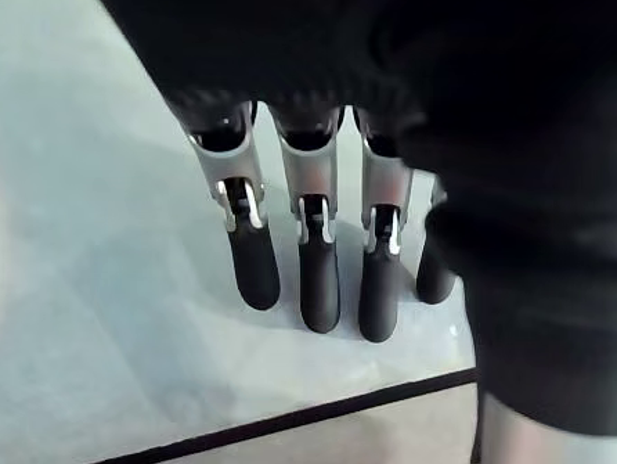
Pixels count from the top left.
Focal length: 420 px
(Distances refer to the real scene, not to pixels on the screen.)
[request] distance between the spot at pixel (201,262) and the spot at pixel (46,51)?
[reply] 7.9 cm
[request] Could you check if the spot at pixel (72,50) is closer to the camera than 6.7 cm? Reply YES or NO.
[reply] NO
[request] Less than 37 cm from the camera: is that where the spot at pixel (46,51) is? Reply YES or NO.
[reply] YES
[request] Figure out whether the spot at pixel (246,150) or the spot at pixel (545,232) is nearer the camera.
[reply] the spot at pixel (545,232)
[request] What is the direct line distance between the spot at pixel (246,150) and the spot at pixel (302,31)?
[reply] 5.1 cm
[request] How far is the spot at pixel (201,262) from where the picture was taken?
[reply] 13.8 cm
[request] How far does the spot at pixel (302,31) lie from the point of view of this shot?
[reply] 7.0 cm
